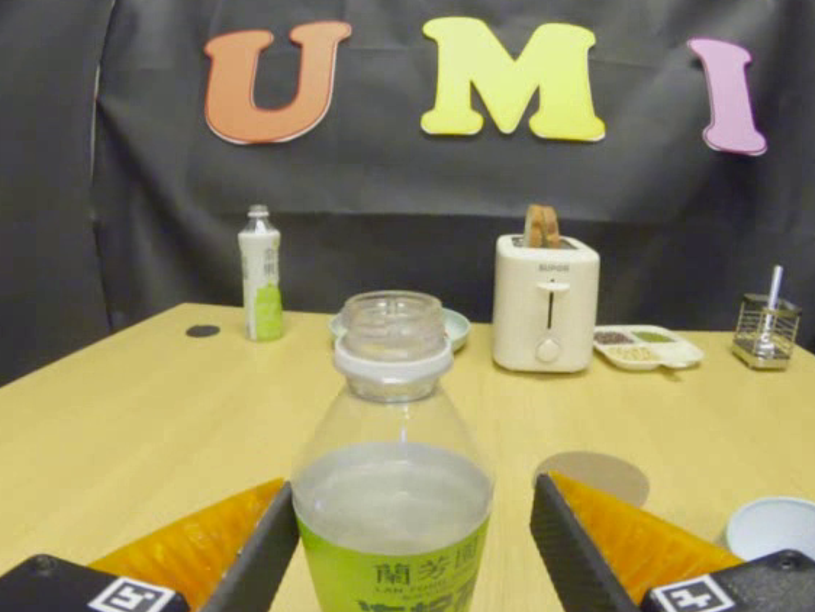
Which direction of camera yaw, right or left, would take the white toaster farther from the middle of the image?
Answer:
Left.
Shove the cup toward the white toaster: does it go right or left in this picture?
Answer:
Left.
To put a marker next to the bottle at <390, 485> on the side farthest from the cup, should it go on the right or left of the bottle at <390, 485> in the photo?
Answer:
Left.
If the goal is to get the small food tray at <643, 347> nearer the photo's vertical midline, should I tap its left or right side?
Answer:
Right.
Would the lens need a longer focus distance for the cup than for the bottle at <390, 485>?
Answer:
Yes.
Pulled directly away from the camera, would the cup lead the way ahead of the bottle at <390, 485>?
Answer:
Yes.
